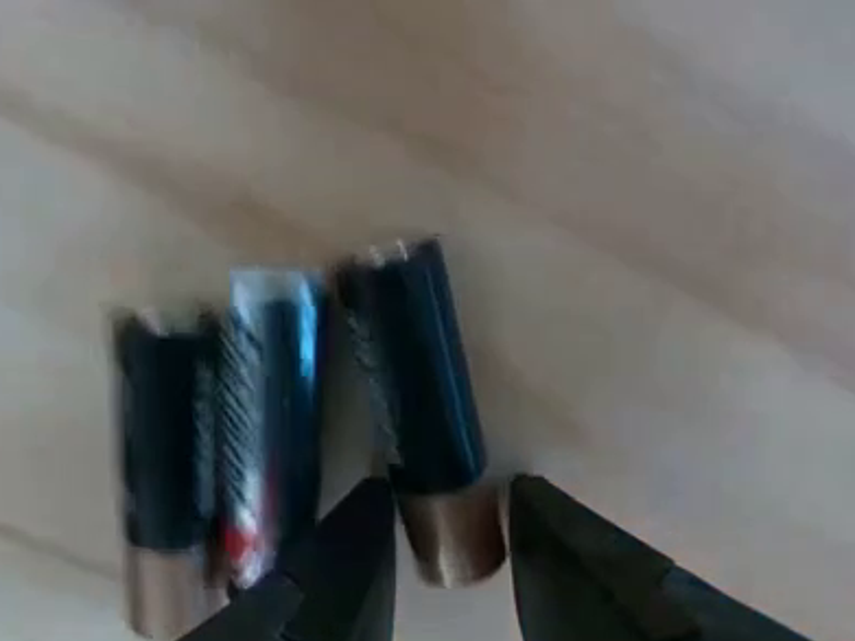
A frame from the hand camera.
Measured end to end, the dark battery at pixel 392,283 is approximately 0.052 meters.
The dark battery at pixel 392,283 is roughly 0.014 meters across.
